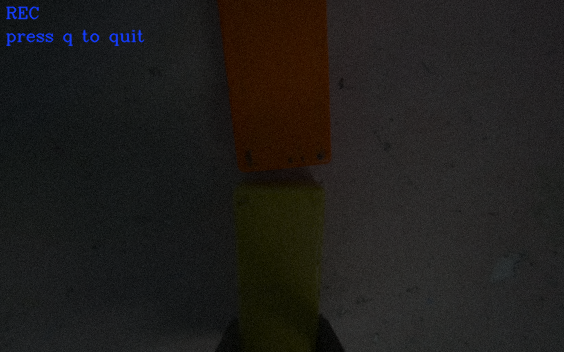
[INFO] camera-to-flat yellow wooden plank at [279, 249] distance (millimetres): 72
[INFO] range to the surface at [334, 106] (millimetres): 79
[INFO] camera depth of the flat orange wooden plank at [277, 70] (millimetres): 65
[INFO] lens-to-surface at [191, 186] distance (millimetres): 82
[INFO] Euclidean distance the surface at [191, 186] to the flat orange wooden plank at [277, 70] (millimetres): 47
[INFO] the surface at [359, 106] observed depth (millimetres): 80
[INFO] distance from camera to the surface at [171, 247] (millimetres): 86
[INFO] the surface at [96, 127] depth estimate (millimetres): 77
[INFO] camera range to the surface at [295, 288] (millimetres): 73
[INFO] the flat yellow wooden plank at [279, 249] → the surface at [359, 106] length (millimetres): 52
